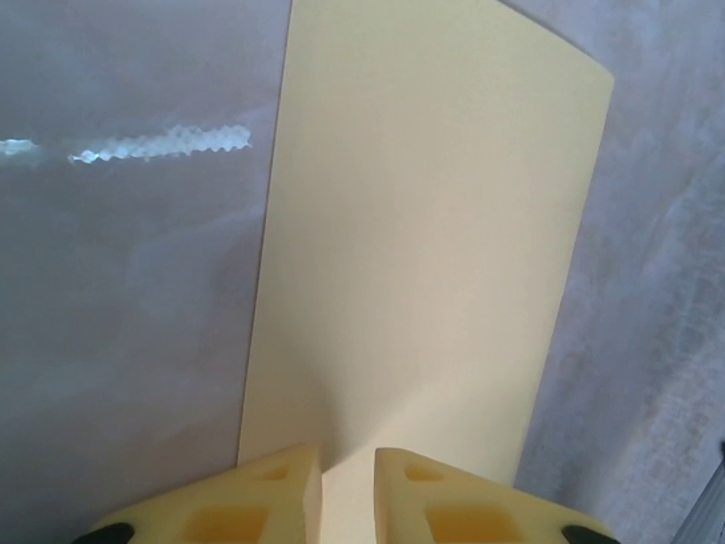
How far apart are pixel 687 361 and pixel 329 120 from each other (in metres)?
0.28

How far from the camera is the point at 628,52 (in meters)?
0.14

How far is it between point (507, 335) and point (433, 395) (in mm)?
30

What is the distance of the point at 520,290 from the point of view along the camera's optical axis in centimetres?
13.3

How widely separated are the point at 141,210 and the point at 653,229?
18.9 centimetres

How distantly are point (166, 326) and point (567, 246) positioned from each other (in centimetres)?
11.5

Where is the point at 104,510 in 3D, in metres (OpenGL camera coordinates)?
(-0.034, -0.032, -0.067)

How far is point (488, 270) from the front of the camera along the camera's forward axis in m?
0.12

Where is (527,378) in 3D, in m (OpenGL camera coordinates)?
(0.047, -0.030, -0.149)

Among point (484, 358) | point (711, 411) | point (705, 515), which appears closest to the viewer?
point (484, 358)

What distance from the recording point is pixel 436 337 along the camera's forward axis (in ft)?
0.37

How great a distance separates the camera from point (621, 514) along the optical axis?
0.27m

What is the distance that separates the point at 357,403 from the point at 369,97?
0.06 m

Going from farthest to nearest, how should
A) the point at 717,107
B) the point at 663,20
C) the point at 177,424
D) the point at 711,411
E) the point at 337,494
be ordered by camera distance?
the point at 711,411 > the point at 717,107 > the point at 663,20 > the point at 337,494 > the point at 177,424

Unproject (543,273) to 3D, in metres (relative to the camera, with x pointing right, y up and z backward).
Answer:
(0.048, 0.000, -0.140)

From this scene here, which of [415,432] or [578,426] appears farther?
[578,426]

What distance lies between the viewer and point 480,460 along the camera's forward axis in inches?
5.56

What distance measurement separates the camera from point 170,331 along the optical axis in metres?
0.07

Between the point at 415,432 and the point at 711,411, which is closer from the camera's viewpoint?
the point at 415,432

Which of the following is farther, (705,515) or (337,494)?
(705,515)

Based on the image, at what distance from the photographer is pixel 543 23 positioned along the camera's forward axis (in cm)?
11.3

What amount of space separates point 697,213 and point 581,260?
11.1 centimetres

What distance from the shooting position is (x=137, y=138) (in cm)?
6.0
